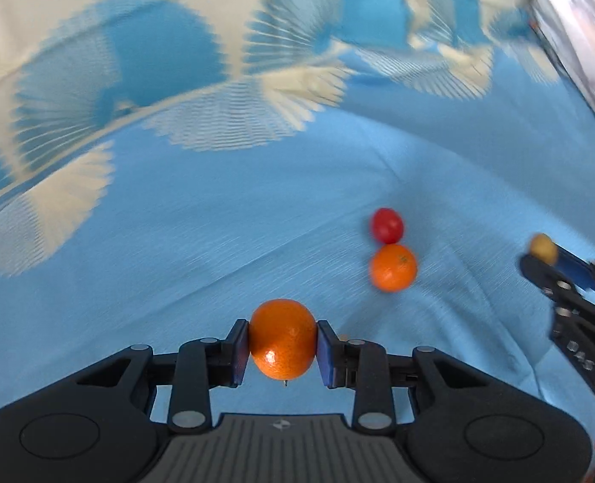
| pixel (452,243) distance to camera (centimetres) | 26.5 |
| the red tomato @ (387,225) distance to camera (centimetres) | 24.6 |
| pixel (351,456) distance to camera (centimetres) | 4.9 |
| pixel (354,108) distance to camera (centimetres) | 34.0 |
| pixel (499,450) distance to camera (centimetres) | 4.3 |
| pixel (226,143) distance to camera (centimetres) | 31.3 |
